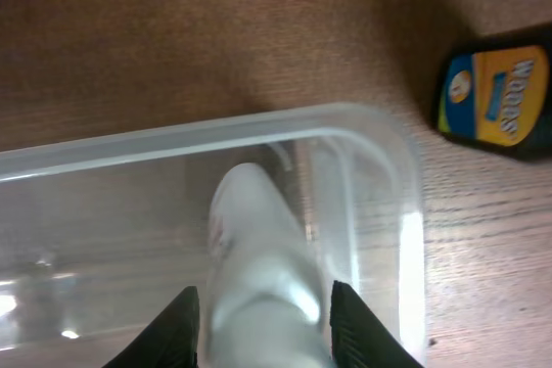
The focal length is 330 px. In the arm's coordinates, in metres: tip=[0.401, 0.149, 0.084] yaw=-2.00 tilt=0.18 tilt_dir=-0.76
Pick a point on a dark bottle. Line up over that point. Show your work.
Dark bottle: pixel (501, 97)
Spot straight below the gripper: (243, 203)
Error right in the image ~ 0.097 m
Error up in the image ~ 0.058 m
Image right, in the arm's axes = (cos(yaw), sin(yaw)) = (cos(-2.00), sin(-2.00)) = (-0.416, -0.909)
Image up, in the arm's axes = (-sin(yaw), cos(yaw)) = (0.909, -0.416)
Move = error right * image right + error up * image up = 0.097 * (-0.416, -0.909) + 0.058 * (0.909, -0.416) = (0.012, -0.112) m
Target = tip + move = (0.401, 0.149) + (0.012, -0.112) = (0.413, 0.037) m
Distance to move = sqrt(0.012**2 + (-0.112)**2) = 0.113 m
Lined up before moving (within 0.02 m)? 0.113 >= 0.02, so no
